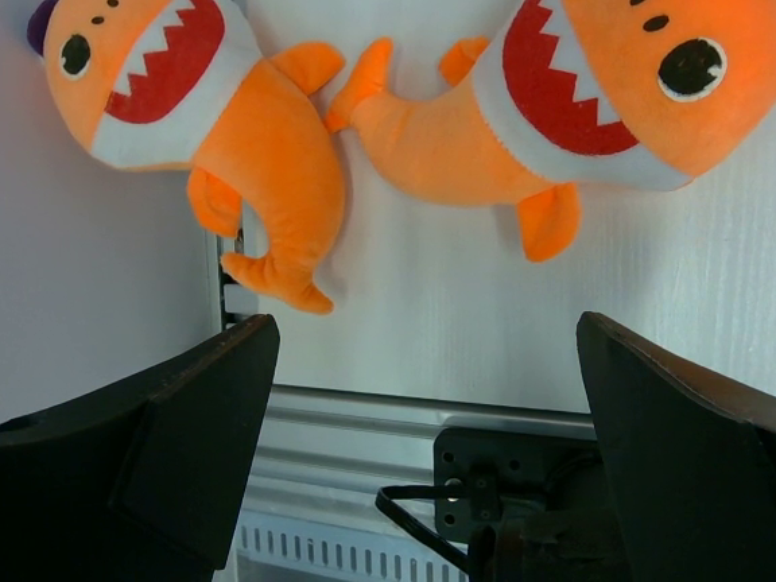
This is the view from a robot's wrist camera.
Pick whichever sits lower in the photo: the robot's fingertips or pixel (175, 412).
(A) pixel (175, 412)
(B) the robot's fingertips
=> A
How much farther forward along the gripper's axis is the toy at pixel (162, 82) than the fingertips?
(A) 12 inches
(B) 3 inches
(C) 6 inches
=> C
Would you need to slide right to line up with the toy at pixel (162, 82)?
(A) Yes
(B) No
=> B
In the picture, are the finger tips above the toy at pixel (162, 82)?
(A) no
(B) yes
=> A
